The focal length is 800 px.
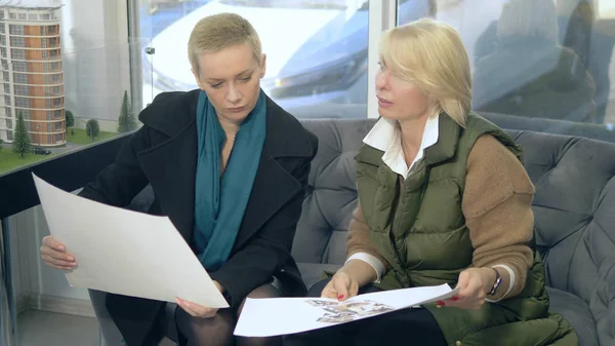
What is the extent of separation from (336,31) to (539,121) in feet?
2.61

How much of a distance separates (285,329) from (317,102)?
1.67 m

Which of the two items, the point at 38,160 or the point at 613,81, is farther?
the point at 613,81

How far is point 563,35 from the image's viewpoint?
2697mm

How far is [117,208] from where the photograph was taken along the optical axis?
62.6 inches

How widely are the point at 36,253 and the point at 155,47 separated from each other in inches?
35.4

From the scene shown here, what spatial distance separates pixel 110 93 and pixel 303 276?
88cm

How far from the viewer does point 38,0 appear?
2574mm

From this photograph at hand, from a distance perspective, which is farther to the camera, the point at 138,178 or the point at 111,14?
the point at 111,14

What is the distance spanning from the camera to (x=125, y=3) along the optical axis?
3.05m

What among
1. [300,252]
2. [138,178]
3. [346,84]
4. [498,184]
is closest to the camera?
[498,184]

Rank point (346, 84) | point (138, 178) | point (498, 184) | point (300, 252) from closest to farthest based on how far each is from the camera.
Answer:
point (498, 184) < point (138, 178) < point (300, 252) < point (346, 84)

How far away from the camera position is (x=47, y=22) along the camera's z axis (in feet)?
7.25

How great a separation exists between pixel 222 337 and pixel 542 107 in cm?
151

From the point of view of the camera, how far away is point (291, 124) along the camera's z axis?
2.03 m

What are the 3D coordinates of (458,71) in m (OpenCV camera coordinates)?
(0.34, -0.23, 1.78)

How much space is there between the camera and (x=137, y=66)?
272 cm

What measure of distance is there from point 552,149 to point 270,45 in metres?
1.17

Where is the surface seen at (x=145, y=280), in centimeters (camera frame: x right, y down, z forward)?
(-34, 23, 169)

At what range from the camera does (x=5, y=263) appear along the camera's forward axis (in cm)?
219

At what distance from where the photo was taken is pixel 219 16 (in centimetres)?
186

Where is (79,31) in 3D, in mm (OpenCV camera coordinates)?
(-831, -515, 2908)

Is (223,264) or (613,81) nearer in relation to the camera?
(223,264)
